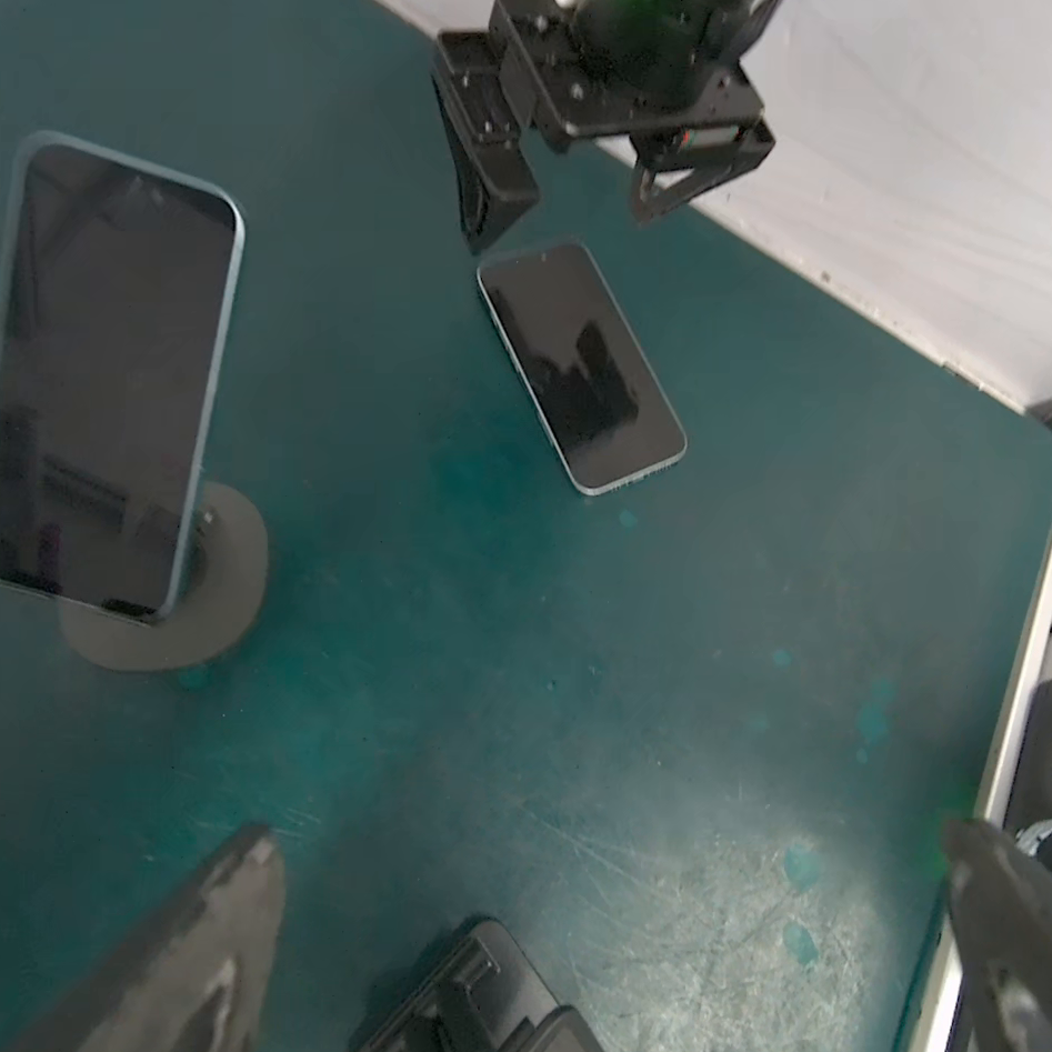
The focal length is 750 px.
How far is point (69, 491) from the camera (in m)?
0.258
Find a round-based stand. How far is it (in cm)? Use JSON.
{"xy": [227, 584], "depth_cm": 33.3}
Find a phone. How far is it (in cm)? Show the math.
Pixel: (123, 237)
Edges: (61, 599), (137, 160)
Apparent size = sqrt((137 - 61)^2 + (599 - 160)^2) = 446 px
True size ≈ 14.6 cm
Distance = focal length * true size / apparent size = 750 * 14.6 / 446 = 24.6 cm
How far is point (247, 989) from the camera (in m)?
0.087
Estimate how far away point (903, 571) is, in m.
0.413
